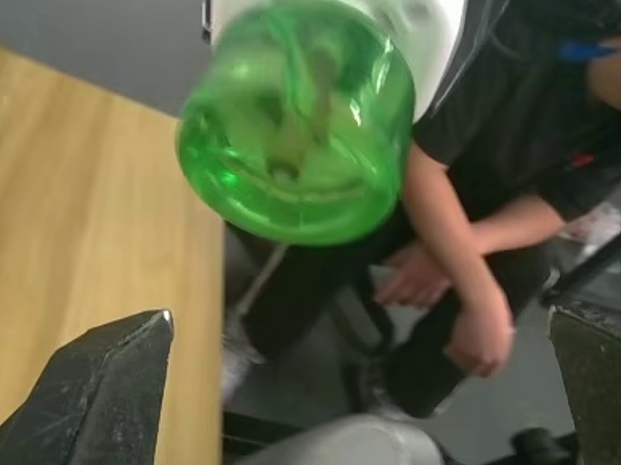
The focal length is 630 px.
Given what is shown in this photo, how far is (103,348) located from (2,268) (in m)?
0.355

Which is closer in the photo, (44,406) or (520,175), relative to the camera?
(44,406)

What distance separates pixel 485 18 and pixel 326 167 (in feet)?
0.193

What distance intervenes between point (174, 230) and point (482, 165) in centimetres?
58.9

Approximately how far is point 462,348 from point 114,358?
2.864 feet

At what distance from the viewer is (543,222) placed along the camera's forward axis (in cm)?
94.4

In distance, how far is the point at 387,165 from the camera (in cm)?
11.8

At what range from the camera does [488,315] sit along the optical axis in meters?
0.890

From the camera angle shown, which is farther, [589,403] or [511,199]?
[511,199]

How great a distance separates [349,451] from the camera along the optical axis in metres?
0.451

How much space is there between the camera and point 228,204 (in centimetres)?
12.8

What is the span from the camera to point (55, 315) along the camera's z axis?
0.378m

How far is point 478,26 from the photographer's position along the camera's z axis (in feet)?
0.474

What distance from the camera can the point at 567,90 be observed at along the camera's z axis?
88.9cm

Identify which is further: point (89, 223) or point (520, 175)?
point (520, 175)

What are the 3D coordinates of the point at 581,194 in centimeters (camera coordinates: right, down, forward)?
(39.9, -5.6, 93.2)

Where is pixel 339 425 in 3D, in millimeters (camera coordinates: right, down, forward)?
(22, 146, 472)

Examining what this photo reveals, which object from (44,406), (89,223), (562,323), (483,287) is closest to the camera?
(44,406)

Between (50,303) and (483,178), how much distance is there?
70.5 centimetres

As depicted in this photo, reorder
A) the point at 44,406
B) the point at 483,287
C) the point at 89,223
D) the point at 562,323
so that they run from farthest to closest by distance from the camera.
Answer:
the point at 483,287 > the point at 89,223 > the point at 562,323 > the point at 44,406

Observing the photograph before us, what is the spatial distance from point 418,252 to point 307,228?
2.689ft

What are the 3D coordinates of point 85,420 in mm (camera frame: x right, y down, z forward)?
(-24, 20, 66)

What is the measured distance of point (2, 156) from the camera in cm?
46.1
